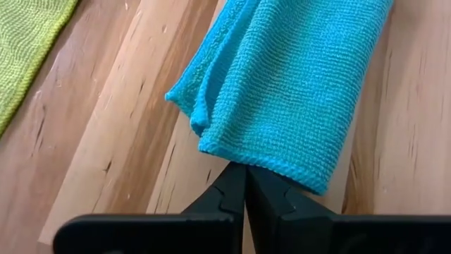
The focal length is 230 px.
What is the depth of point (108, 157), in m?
0.104
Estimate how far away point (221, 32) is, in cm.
11.0
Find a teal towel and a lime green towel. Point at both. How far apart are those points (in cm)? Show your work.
Teal towel: pixel (265, 92), depth ≈ 10.1 cm
Lime green towel: pixel (33, 18), depth ≈ 11.7 cm
Difference across the image ≈ 12.4 cm
Depth difference = 11.7 − 10.1 = 1.6 cm
Straight-line distance = √(difference across the image² + depth difference²) = √(12.4² + 1.6²) = 12.5 cm
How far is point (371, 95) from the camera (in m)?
0.109
